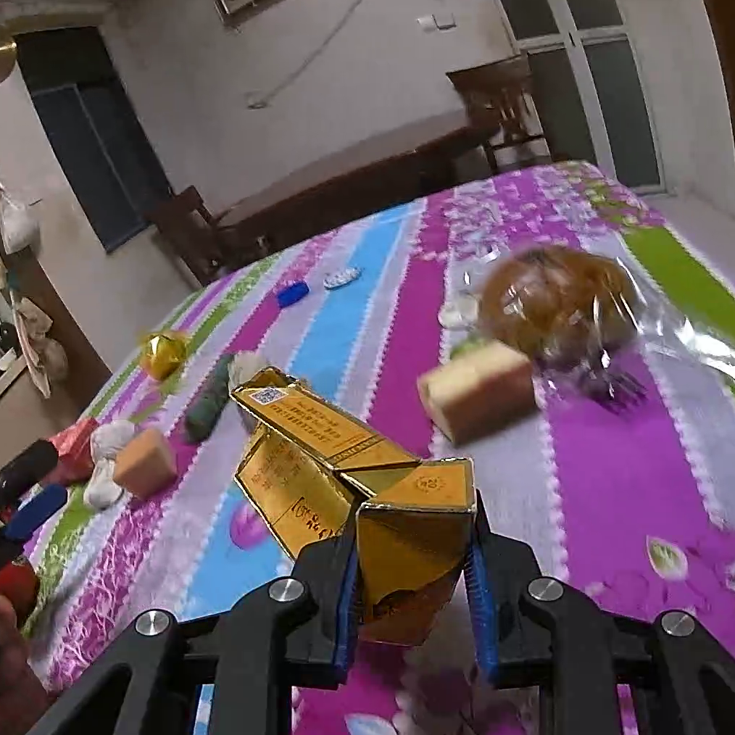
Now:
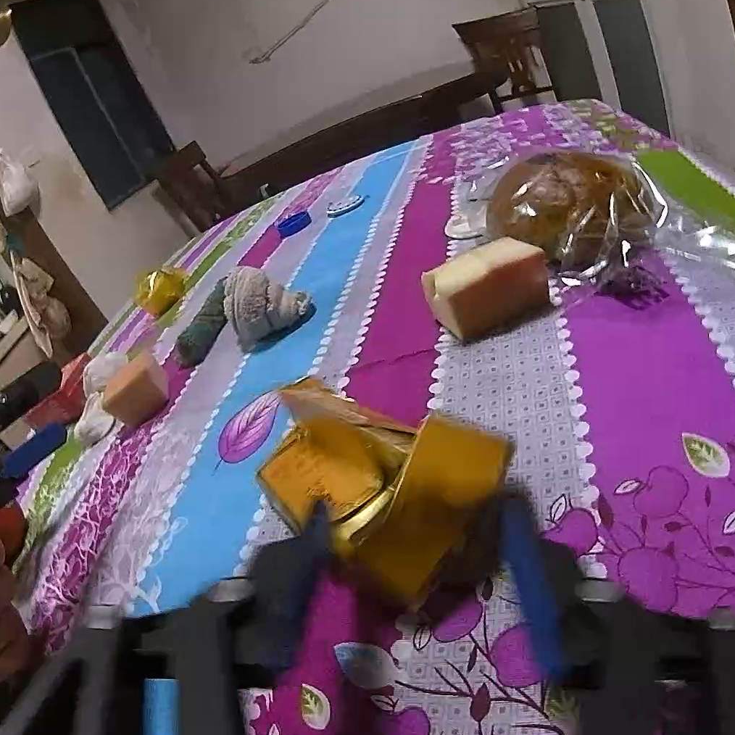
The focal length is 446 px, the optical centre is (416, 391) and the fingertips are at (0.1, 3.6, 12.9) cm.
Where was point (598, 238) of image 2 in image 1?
[581, 342]
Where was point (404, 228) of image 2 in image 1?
[399, 312]
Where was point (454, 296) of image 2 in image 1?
[446, 405]
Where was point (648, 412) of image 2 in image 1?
[618, 518]
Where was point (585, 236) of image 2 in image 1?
[569, 342]
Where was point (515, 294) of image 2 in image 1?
[502, 401]
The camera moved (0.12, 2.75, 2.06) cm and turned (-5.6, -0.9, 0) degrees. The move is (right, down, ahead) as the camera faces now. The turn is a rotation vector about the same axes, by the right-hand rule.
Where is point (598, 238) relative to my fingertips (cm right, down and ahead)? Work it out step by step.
In image 1: (581, 342)
Lens distortion: too large to triangulate
Depth ≈ 19.2 cm
Right of the camera ≈ 8.7 cm
Down from the camera ≈ -7.4 cm
From the fingertips = (right, down, depth) - fingertips = (8.7, -7.4, 19.2) - (0.1, 3.6, 12.9) = (8.6, -11.0, 6.3) cm
Is that point where the fingertips would close? no
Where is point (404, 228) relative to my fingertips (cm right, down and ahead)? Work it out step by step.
In image 1: (399, 312)
Lens distortion: too large to triangulate
Depth ≈ 32.9 cm
Right of the camera ≈ -0.9 cm
Down from the camera ≈ -12.6 cm
From the fingertips = (right, down, depth) - fingertips = (-0.9, -12.6, 32.9) - (0.1, 3.6, 12.9) = (-1.0, -16.2, 20.0) cm
Is that point where the fingertips would close? no
